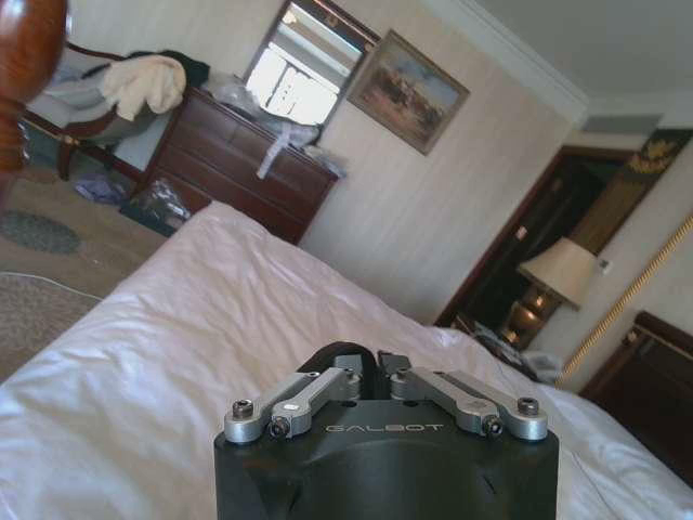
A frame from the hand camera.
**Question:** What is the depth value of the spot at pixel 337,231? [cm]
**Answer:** 371.6 cm or so.

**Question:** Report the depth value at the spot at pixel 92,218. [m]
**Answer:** Its depth is about 2.384 m.

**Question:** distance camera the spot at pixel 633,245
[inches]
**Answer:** About 99.7 in from the camera.

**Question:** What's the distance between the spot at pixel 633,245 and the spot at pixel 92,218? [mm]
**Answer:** Roughly 3158 mm.

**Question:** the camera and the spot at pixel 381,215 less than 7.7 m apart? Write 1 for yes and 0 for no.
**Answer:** 1

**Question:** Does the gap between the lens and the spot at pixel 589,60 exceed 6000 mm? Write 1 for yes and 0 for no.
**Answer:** 0

